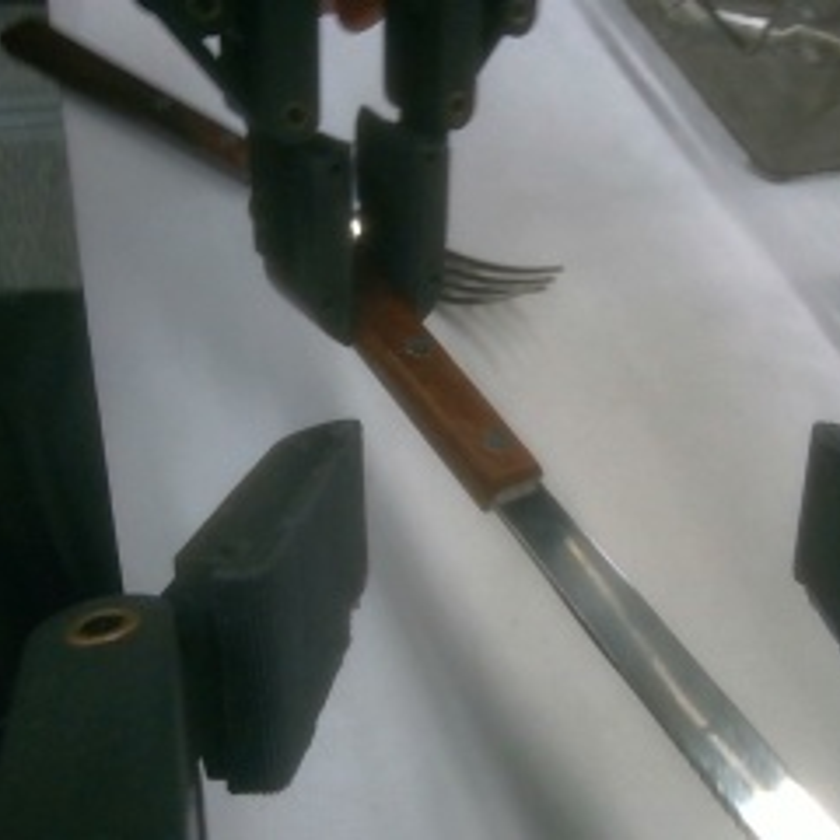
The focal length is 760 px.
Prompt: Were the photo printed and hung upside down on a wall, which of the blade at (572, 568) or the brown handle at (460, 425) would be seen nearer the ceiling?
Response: The blade

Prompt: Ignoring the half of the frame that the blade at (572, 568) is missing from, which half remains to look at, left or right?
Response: Right

